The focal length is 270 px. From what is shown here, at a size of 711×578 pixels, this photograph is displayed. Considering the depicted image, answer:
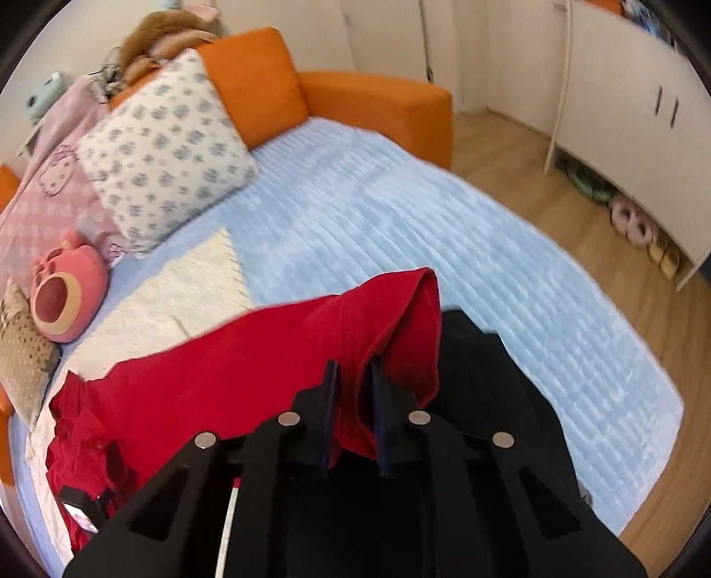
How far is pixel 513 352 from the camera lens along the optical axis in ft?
0.830

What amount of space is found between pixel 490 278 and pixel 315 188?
1.182ft

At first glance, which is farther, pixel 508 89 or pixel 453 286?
pixel 508 89

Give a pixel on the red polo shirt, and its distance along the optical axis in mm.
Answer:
(249, 364), 240 mm

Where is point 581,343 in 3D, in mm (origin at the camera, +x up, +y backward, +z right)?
(-54, -230, 259)

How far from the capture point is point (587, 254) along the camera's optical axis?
0.792m

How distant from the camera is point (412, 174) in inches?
17.36

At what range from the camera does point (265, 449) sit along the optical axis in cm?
6.2

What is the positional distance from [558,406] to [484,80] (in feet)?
6.962

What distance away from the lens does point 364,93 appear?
47.4 cm

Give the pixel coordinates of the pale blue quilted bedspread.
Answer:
(378, 213)

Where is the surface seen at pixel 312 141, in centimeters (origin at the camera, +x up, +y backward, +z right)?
(40.1, -62.3, -11.0)

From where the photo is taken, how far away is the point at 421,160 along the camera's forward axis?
46.9 centimetres

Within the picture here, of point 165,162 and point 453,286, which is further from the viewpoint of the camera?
point 165,162

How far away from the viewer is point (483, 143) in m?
1.302

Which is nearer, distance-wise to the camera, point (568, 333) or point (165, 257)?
point (568, 333)

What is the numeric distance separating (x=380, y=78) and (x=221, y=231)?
20.72 inches

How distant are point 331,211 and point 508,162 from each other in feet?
4.167

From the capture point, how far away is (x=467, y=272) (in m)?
0.311

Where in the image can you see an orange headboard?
[253,80]

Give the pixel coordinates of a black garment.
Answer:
[484, 378]
